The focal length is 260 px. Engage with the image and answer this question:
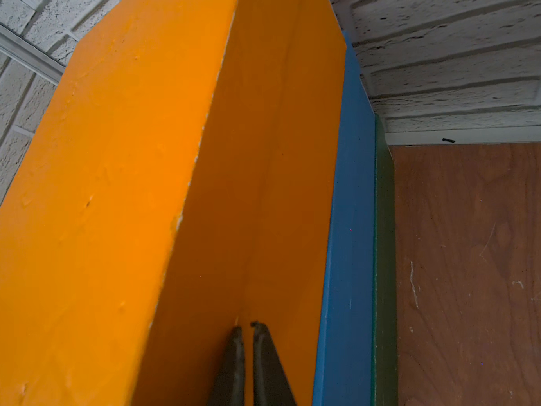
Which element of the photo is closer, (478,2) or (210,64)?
(210,64)

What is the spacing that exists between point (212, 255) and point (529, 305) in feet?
1.167

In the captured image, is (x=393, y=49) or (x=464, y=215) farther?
(x=464, y=215)

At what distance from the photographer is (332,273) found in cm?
17.1

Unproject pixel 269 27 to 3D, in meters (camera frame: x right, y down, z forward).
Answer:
(-0.001, -0.079, 0.125)

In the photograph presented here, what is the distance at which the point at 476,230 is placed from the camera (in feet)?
1.090

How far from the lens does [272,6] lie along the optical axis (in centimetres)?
12.7

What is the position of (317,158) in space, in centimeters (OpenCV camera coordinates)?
(2.8, -2.6, 16.4)

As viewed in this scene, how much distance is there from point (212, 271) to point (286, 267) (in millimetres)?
47

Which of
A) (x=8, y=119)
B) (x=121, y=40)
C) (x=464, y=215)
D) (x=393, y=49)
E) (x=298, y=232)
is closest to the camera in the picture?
(x=298, y=232)

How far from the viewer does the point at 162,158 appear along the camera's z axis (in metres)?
0.097

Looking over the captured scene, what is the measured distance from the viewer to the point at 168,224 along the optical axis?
0.082 m

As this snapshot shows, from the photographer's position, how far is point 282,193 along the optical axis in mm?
129

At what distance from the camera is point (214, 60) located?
3.93 inches

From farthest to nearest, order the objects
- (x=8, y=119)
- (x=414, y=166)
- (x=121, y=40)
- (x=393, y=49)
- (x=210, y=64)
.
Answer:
(x=8, y=119)
(x=414, y=166)
(x=393, y=49)
(x=121, y=40)
(x=210, y=64)

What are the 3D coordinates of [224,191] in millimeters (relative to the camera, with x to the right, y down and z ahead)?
(-18, -4, 98)

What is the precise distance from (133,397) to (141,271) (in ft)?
0.101

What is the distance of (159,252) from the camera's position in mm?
80

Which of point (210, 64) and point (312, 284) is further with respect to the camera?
point (312, 284)

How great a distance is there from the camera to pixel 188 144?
91 mm

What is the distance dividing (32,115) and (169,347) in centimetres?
70.7

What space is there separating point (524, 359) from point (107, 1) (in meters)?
0.642

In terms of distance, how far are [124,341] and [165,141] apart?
64mm
